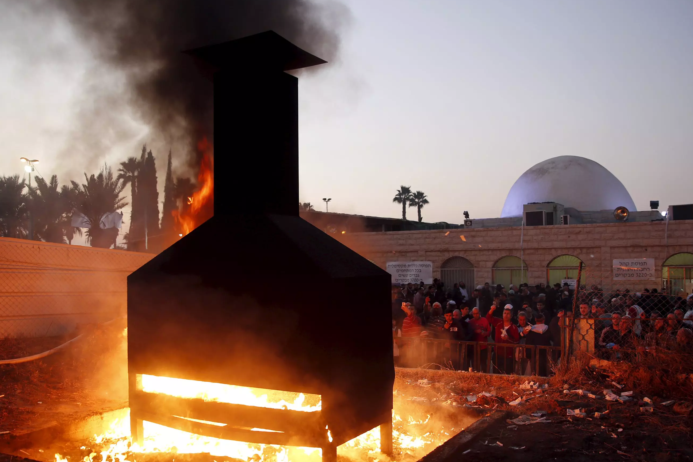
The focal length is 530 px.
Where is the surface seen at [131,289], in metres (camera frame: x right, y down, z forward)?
(-2.31, 0.63, 5.75)

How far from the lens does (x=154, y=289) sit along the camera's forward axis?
552cm

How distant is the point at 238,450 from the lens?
5638 millimetres

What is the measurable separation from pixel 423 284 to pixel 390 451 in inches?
547

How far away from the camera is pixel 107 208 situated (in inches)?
1137

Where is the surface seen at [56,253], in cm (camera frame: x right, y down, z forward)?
(-634, 49, 1179)

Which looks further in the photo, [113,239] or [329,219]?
[329,219]

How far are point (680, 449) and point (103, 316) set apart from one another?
12.0 meters

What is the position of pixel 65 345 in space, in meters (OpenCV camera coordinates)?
(-4.96, 2.03, 9.48)

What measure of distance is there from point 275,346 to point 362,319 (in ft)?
2.95

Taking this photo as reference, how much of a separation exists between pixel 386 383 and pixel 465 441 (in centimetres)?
98

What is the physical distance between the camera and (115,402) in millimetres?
7587

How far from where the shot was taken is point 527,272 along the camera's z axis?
2278 cm

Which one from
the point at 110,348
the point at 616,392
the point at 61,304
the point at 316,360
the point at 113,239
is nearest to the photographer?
the point at 316,360

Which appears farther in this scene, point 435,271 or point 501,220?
point 501,220

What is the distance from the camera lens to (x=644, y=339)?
753cm

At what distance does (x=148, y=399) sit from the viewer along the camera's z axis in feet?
18.5

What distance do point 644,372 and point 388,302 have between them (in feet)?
12.8

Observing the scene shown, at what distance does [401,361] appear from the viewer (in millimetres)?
9684

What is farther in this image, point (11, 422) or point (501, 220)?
point (501, 220)

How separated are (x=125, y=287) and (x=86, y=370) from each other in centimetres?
546

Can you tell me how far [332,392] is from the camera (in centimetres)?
467

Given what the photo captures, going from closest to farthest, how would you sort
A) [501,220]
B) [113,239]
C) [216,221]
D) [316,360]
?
[316,360]
[216,221]
[113,239]
[501,220]
